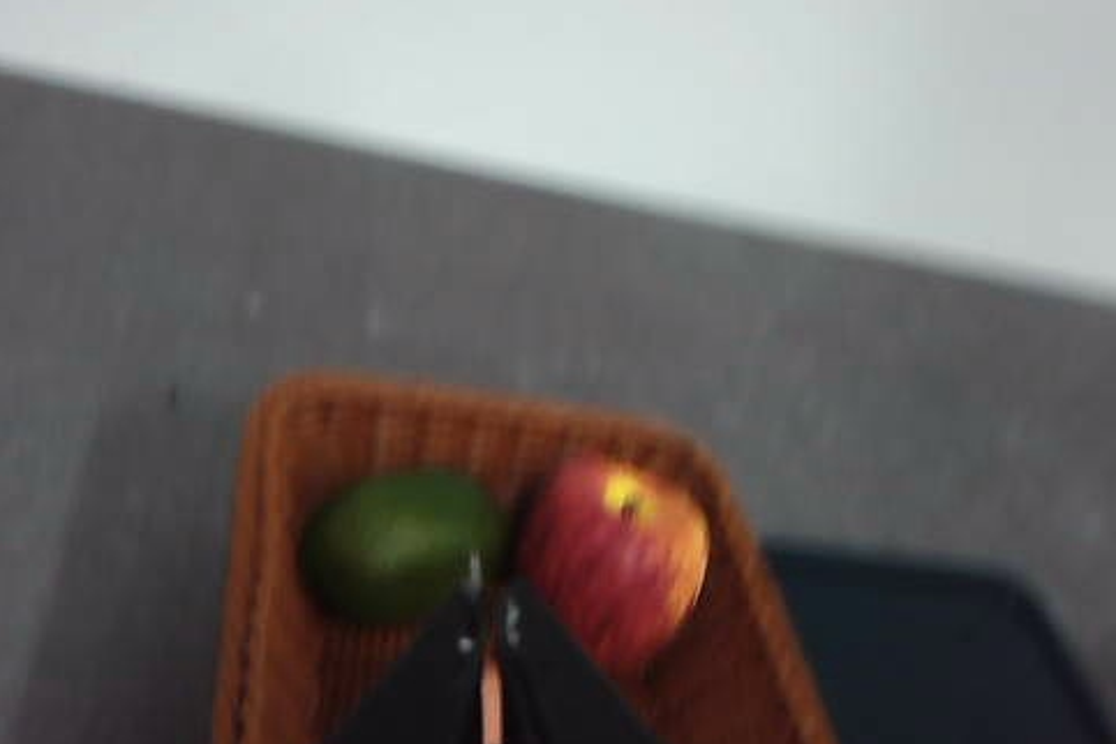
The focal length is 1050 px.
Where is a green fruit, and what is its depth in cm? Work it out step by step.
Location: (391, 544)
Edges: (313, 589), (491, 497)
Size in pixels = √((491 − 313)² + (589 − 497)²) = 200 px
Real size ≈ 7.2 cm
Depth = focal length × real size / size in pixels = 1050 × 7.2 / 200 = 37.8 cm
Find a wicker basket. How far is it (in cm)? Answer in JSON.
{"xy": [731, 698], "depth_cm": 37.6}
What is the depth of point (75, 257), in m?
0.53
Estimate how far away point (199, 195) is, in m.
0.61
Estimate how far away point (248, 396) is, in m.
0.49
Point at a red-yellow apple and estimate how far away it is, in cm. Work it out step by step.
Location: (613, 551)
Edges: (549, 485), (683, 619)
Size in pixels = √((683 − 549)² + (619 − 485)²) = 190 px
Real size ≈ 6.7 cm
Depth = focal length × real size / size in pixels = 1050 × 6.7 / 190 = 37.0 cm
